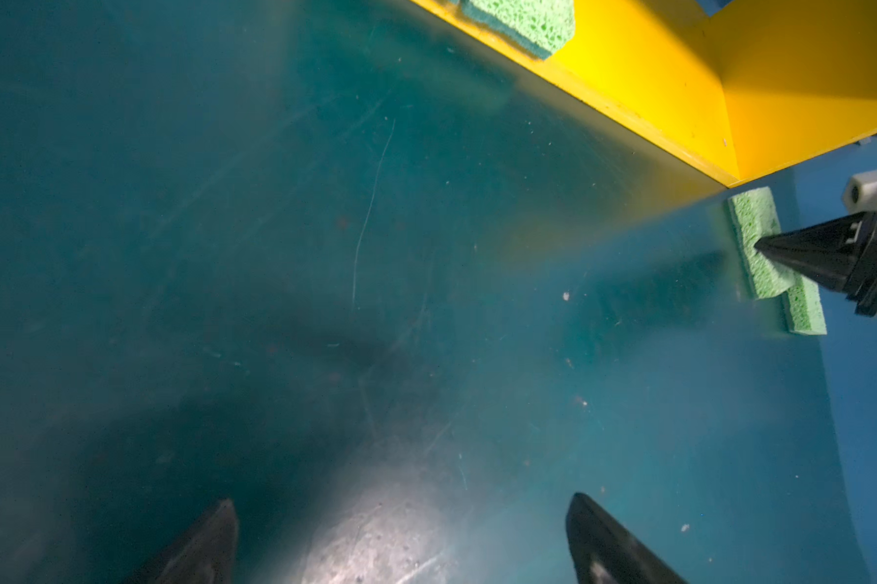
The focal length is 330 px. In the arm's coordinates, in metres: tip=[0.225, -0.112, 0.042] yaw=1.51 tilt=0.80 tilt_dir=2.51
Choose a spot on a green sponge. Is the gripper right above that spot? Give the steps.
Green sponge: pixel (533, 17)
Spot straight below the gripper: (353, 473)
Gap right in the picture ≈ 0.087 m
Gap up in the picture ≈ 0.213 m
Picture right, in the arm's axes = (cos(yaw), sin(yaw)) = (cos(1.51), sin(1.51)) = (0.061, 0.998)
Picture up, in the arm's axes = (-sin(yaw), cos(yaw)) = (-0.998, 0.061)
Move = gap right × picture right + gap up × picture up = 0.087 × (0.061, 0.998) + 0.213 × (-0.998, 0.061) = (-0.207, 0.100) m
Goal = tip + move = (0.225, -0.112) + (-0.207, 0.100) = (0.018, -0.012) m
Distance to move = √((-0.207)² + 0.100²) = 0.230 m
Lined up (within 0.02 m)? 0.230 ≥ 0.02, so no
